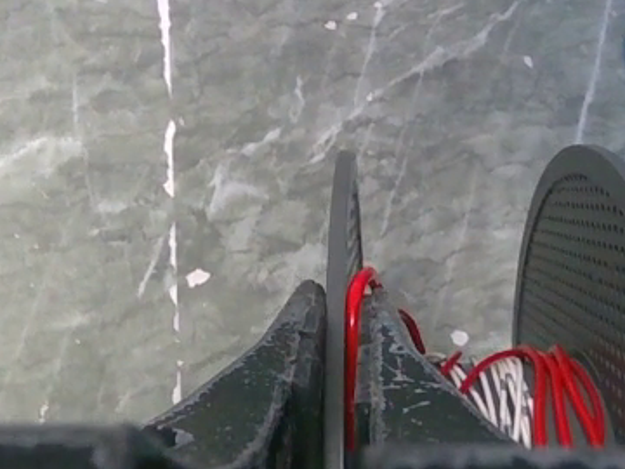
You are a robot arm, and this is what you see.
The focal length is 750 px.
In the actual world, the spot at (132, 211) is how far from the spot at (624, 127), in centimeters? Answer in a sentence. The distance of the spot at (132, 211) from the spot at (624, 127) is about 22.7 centimeters.
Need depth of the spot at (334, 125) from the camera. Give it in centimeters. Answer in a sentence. The distance between the lens and the spot at (334, 125) is 32.0 centimeters.
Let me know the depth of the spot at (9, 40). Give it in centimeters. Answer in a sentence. The range from the camera to the spot at (9, 40) is 30.1 centimeters.
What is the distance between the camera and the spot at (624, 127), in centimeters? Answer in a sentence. The z-distance from the camera to the spot at (624, 127) is 34.5 centimeters.
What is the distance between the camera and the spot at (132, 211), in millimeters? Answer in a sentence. The estimated depth of the spot at (132, 211) from the camera is 302 millimeters.
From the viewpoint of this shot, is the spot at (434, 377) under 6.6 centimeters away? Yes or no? No
